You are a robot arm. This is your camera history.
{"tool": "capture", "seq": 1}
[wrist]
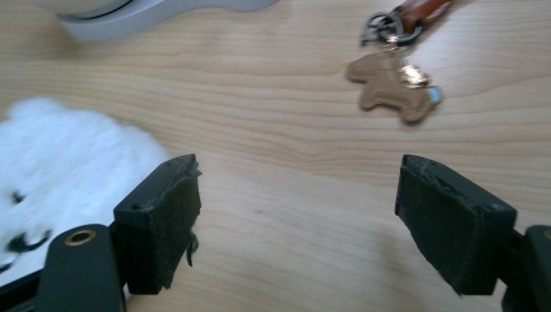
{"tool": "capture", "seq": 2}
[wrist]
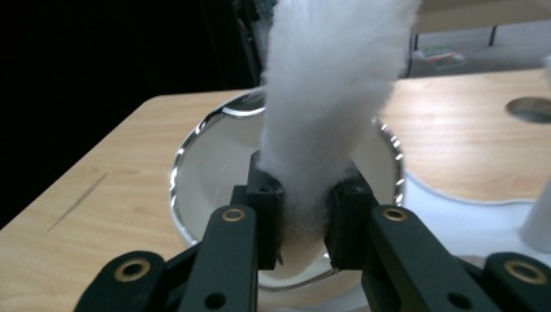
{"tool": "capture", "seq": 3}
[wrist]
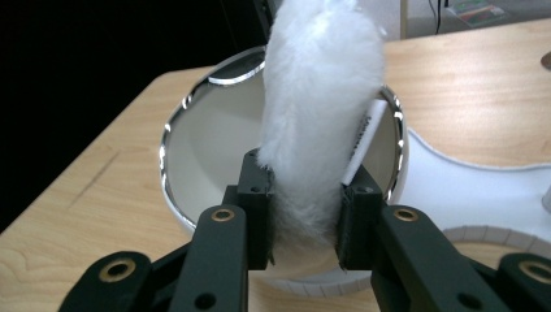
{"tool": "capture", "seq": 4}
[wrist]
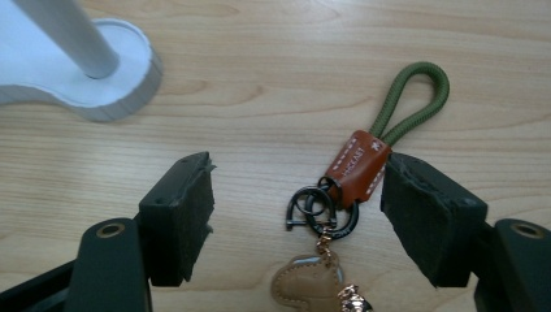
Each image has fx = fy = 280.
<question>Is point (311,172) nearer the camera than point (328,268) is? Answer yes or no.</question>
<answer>no</answer>
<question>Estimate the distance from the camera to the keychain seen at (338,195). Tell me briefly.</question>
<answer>The keychain seen at (338,195) sits 14.0 cm from the camera.</answer>
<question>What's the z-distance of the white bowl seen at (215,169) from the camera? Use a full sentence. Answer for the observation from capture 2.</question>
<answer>The estimated depth of the white bowl seen at (215,169) from the camera is 18.1 cm.</answer>
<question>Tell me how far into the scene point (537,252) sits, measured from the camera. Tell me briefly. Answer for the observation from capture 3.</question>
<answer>The image puts point (537,252) at a depth of 15.2 cm.</answer>
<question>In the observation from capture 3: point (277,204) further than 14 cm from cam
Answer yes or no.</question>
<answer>no</answer>
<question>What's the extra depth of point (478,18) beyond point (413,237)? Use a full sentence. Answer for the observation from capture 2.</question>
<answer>The distance from the camera to point (478,18) exceeds that to point (413,237) by 111.4 cm.</answer>
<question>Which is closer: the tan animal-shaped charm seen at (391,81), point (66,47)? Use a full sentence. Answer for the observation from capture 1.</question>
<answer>Out of the tan animal-shaped charm seen at (391,81) and point (66,47), closest to the camera is the tan animal-shaped charm seen at (391,81).</answer>
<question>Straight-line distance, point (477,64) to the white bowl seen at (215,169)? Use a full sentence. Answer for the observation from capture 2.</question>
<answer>distance from point (477,64) to the white bowl seen at (215,169) is roughly 190.1 cm</answer>
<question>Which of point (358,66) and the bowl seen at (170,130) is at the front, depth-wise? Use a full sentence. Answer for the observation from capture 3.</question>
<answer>Of point (358,66) and the bowl seen at (170,130), nearest the camera position is point (358,66).</answer>
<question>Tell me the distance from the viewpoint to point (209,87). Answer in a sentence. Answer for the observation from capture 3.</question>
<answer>The distance between the camera and point (209,87) comes out to 16.3 cm.</answer>
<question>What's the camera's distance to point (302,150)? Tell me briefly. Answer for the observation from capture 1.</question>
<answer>The z-distance from the camera to point (302,150) is 15.2 cm.</answer>
